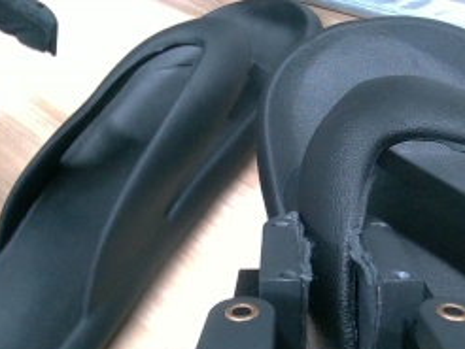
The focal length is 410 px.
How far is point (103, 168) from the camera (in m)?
0.217
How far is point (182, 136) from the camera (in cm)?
18.8
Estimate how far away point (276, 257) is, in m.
0.084
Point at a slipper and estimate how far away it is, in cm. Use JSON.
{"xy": [121, 180], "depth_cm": 18.7}
